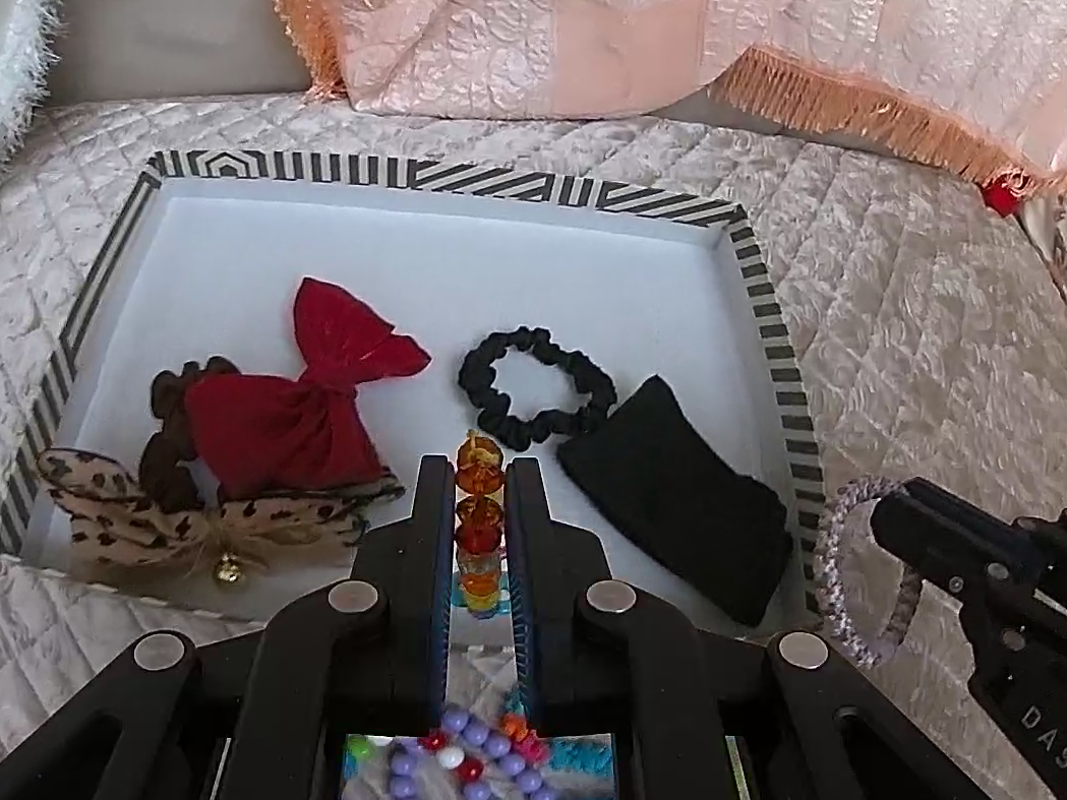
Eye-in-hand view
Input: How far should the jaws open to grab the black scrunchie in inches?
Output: 2.4
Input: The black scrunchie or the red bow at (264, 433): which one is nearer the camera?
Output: red bow
